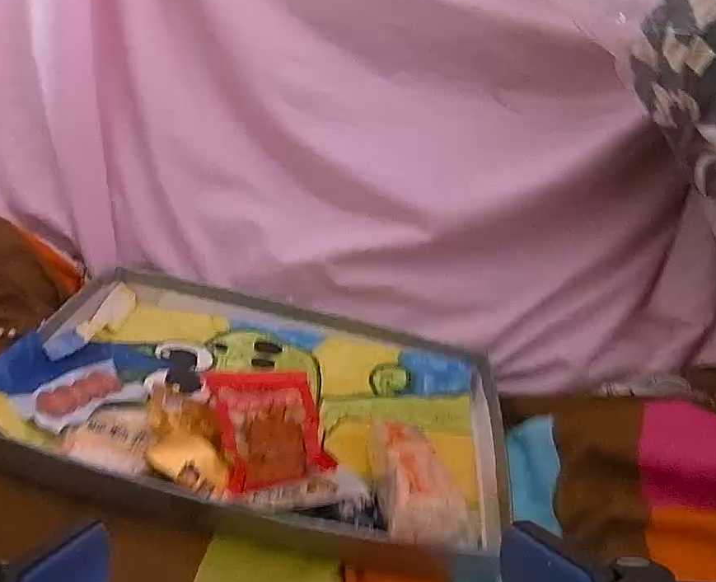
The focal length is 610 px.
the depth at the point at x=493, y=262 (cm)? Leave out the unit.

53.4

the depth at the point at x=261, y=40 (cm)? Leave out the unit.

52.5

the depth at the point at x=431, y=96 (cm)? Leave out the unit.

54.2

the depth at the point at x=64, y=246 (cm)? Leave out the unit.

52.5

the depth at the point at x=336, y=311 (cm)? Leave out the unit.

54.1

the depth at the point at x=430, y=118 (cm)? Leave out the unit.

53.8

